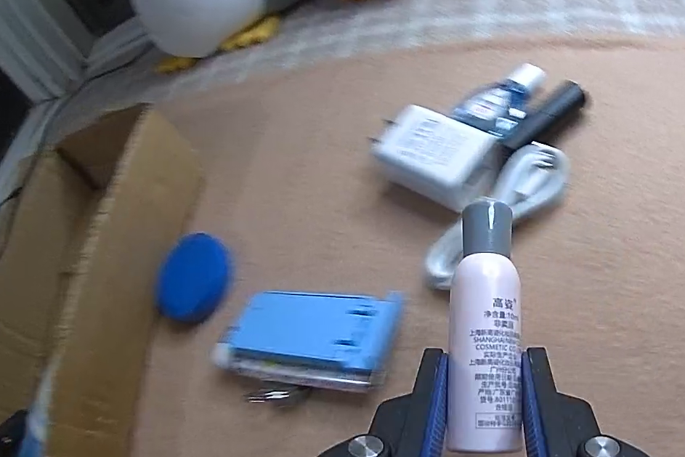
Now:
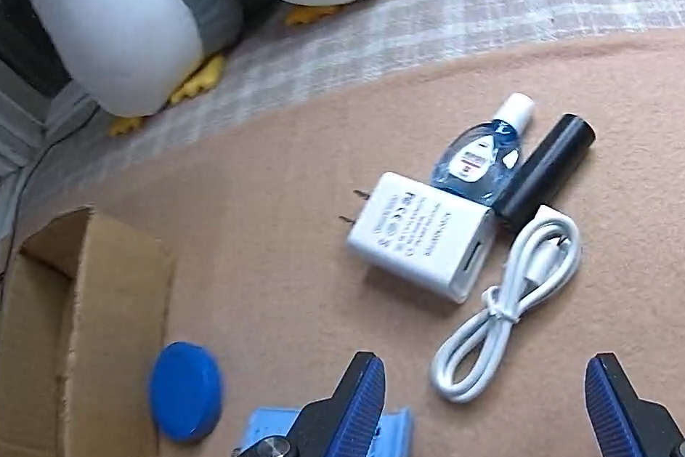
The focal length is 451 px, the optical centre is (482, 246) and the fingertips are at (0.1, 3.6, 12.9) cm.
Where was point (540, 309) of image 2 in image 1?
[526, 225]
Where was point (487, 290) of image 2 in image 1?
[482, 197]
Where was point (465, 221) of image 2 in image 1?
[475, 146]
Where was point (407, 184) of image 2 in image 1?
[429, 114]
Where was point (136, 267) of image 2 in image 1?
[174, 166]
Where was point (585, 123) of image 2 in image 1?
[581, 90]
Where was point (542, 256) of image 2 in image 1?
[533, 178]
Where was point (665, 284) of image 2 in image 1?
[634, 218]
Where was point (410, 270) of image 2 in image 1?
[421, 181]
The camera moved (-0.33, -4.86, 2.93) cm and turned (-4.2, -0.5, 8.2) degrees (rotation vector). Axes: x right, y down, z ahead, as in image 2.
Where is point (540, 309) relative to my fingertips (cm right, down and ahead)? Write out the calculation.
Match in image 1: (526, 225)
Lens distortion: small
Without the rotation = (526, 225) rotated by (4.2, 0.5, -8.2) degrees = (524, 185)
Disparity in y = 185 - 309 = -124 px
Pixels from centre = 185 - 246 = -61 px
Depth = (focal length * move down - pixels from centre * move ahead) / disparity = (451 * (-4.86) - (-61) * 2.93) / (-124) = (-2191.86 - (-178.73)) / (-124) = -2013.13 / (-124) = 16.2 cm
Right of the camera = (x - centre x) * depth / focal length = (540 - 482) * 16.2 / 451 = 2.1 cm
Down from the camera = (y - centre y) * depth / focal length = (309 - 246) * 16.2 / 451 = 2.3 cm
Offset = (right, down, depth) - fingertips = (2.1, 2.3, 16.2) - (0.1, 3.6, 12.9) = (2.0, -1.3, 3.3) cm
Would closing now pinch that exact spot? no
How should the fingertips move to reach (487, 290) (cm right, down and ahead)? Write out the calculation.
Match in image 1: (482, 197)
Lens distortion: small
Without the rotation = (482, 197) rotated by (4.2, 0.5, -8.2) degrees = (477, 164)
Disparity in y = 164 - 290 = -126 px
Pixels from centre = 164 - 246 = -82 px
Depth = (focal length * move down - pixels from centre * move ahead) / disparity = (451 * (-4.86) - (-82) * 2.93) / (-126) = (-2191.86 - (-240.26)) / (-126) = -1951.6 / (-126) = 15.5 cm
Right of the camera = (x - centre x) * depth / focal length = (487 - 482) * 15.5 / 451 = 0.2 cm
Down from the camera = (y - centre y) * depth / focal length = (290 - 246) * 15.5 / 451 = 1.5 cm
Offset = (right, down, depth) - fingertips = (0.2, 1.5, 15.5) - (0.1, 3.6, 12.9) = (0.1, -2.1, 2.6) cm
Would closing now pinch that exact spot? no
